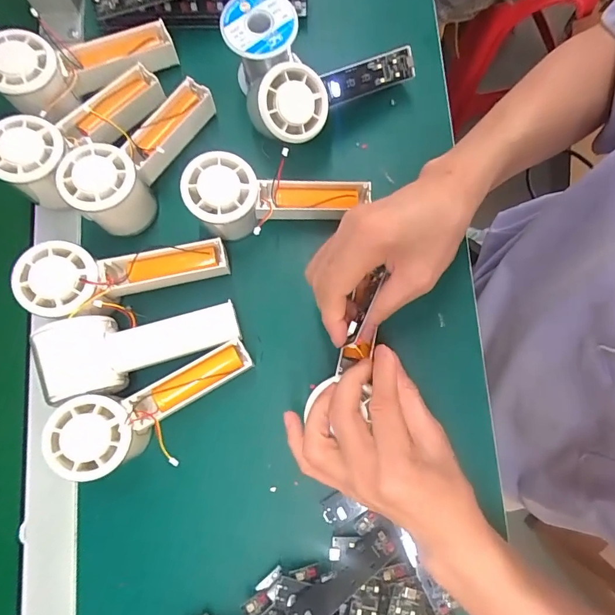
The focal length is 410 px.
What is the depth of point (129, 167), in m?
0.331
